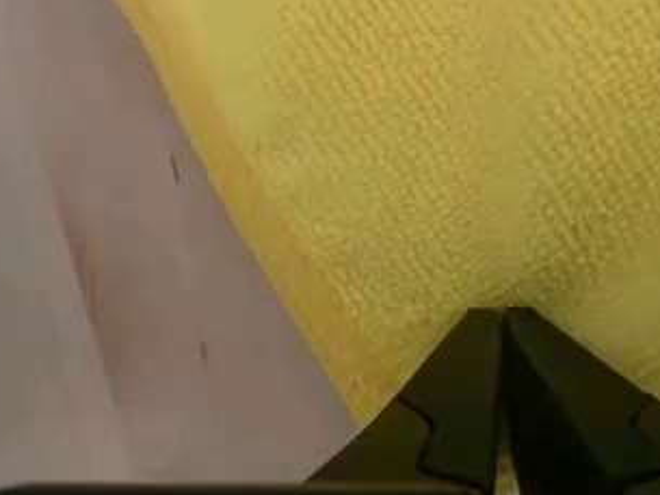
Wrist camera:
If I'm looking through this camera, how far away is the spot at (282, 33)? 12.1cm.
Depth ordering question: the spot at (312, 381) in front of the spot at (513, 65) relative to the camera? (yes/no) No.
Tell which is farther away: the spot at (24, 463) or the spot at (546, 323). The spot at (24, 463).
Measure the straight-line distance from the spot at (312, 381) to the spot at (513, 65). 6.3cm.
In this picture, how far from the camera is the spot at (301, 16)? 11.9cm.
